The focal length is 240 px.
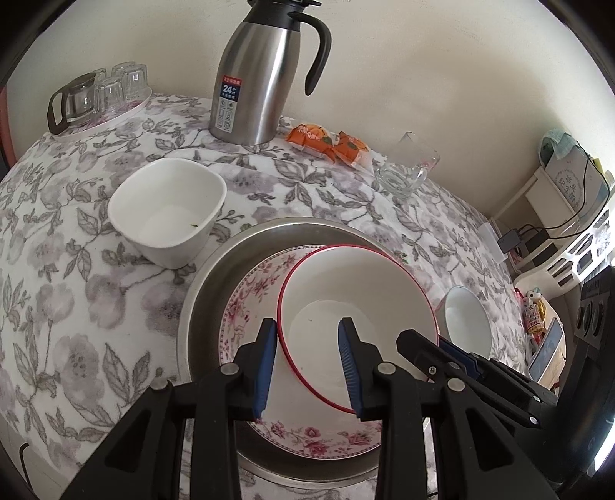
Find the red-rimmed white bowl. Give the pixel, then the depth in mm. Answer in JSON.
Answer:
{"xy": [361, 308], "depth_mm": 194}

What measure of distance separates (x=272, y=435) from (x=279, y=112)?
1.424 ft

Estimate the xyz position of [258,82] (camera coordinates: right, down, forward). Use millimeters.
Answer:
(-70, -267, 265)

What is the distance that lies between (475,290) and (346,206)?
29.0cm

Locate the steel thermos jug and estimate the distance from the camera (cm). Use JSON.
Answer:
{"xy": [261, 77], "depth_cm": 26.0}

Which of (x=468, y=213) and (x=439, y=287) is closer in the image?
(x=439, y=287)

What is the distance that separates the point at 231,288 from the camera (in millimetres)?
169

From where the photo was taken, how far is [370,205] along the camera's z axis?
36.9cm

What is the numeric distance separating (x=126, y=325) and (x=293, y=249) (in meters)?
0.17

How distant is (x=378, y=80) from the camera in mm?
384

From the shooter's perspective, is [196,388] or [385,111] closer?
[196,388]

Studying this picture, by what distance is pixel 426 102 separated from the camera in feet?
1.33

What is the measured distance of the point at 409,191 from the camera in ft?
1.29

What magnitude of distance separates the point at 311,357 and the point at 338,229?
12.7cm

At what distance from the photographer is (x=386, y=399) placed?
0.07 meters

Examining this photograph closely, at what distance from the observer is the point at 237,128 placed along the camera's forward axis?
325 millimetres

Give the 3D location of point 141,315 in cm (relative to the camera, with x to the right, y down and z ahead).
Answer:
(-15.6, 4.7, 17.9)

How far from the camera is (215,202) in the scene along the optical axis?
215 millimetres

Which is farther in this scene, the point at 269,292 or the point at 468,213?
the point at 468,213
